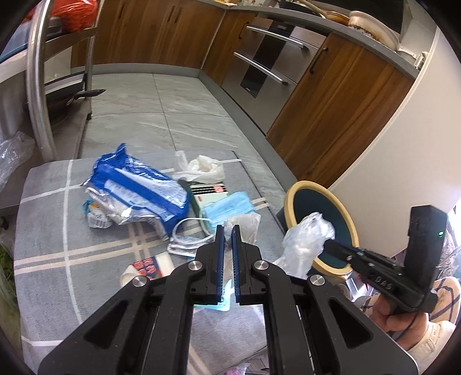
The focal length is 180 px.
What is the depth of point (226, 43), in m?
0.984
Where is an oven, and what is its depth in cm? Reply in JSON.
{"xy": [276, 52], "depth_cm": 67.4}
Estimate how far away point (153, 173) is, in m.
0.249
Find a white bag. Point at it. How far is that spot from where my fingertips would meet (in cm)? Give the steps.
Where the fingertips would meet: pixel (227, 235), depth ≈ 13.1 cm
White bag: pixel (204, 170), depth ≈ 31.9 cm
Ahead = object depth - fingertip depth = 31.9 - 13.1 = 18.8 cm
Right of the fingertips ≈ -4.4 cm
Down from the fingertips ≈ -7.0 cm
Distance = sqrt(ahead^2 + right^2 + down^2) = sqrt(18.8^2 + (-4.4)^2 + (-7.0)^2) = 20.5 cm
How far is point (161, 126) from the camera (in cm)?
77.0
